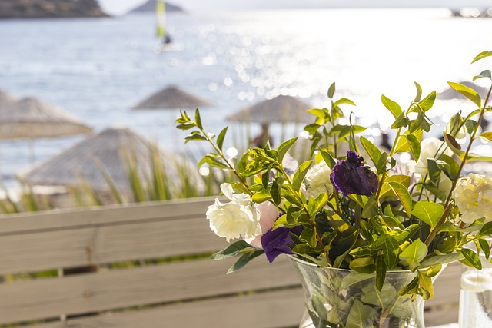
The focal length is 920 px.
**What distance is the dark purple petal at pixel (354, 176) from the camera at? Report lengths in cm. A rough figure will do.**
111 centimeters

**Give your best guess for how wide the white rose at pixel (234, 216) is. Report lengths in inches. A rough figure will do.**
3 inches

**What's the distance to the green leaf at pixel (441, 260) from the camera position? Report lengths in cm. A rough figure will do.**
115 centimeters

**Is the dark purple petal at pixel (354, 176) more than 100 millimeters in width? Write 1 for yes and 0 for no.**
0

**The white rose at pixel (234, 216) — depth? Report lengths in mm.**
1141 millimeters

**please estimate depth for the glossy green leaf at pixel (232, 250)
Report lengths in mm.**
1267 millimeters

